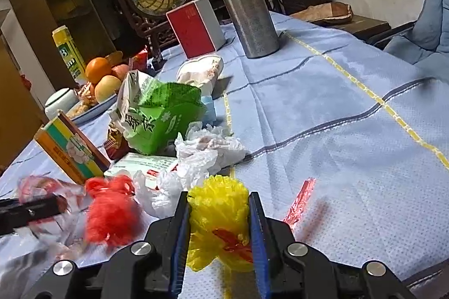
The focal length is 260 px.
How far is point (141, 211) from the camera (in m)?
0.21
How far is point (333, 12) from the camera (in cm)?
131.2
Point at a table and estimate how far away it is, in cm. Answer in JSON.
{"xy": [367, 142], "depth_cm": 18.5}
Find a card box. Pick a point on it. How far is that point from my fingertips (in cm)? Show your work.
Where the fingertips would meet: at (222, 207), depth ≈ 12.9 cm
Card box: at (195, 28), depth ≈ 62.3 cm
Forward = object depth − fingertip depth = 62.3 − 12.9 = 49.4 cm
Right of the fingertips ≈ -6.5 cm
Down from the fingertips ≈ -30.7 cm
Straight-line distance = √(forward² + right² + down²) = √(49.4² + (-6.5)² + (-30.7)²) = 58.5 cm
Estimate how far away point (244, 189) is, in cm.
12.9
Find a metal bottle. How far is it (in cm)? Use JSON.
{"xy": [249, 9], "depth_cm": 42.8}
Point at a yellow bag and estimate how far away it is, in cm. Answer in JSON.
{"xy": [216, 215], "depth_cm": 11.6}
